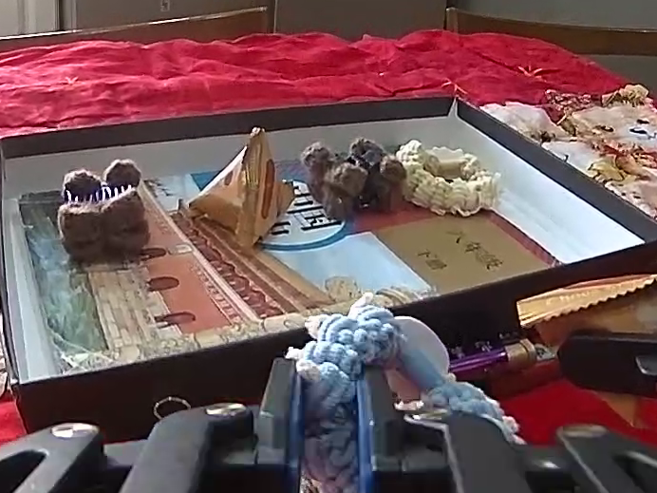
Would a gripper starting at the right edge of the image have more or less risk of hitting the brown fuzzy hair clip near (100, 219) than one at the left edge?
Less.

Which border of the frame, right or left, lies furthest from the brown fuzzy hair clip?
Right.

